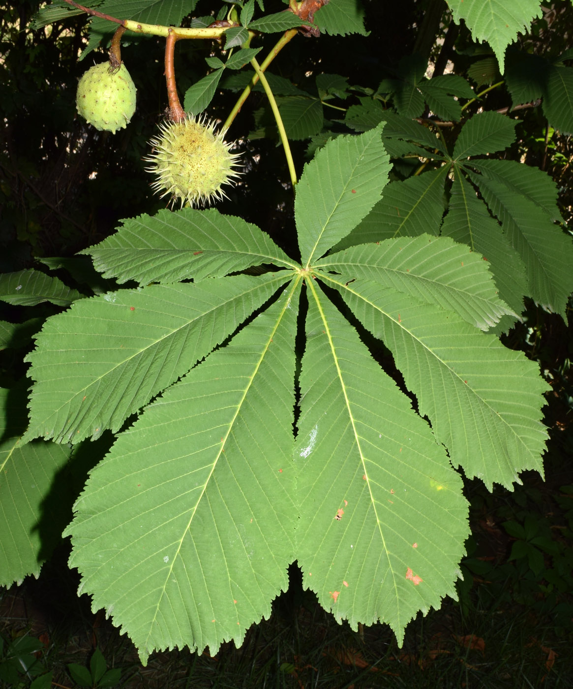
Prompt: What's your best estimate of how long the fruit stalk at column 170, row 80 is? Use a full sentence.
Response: The maximum extent of the fruit stalk at column 170, row 80 is roughly 50 millimeters.

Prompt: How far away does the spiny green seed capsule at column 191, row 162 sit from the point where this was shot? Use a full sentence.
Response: The depth at the spiny green seed capsule at column 191, row 162 is 452 millimeters.

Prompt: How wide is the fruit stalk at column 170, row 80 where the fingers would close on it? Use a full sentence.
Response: A gripper closing on the fruit stalk at column 170, row 80 needs an opening of about 5 millimeters.

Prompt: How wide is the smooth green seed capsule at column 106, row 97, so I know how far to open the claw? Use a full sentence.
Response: The estimated width of the smooth green seed capsule at column 106, row 97 is 33 millimeters.

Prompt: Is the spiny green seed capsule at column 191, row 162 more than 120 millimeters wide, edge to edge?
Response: no

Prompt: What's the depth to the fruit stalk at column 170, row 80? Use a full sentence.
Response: The distance between the lens and the fruit stalk at column 170, row 80 is 414 millimeters.

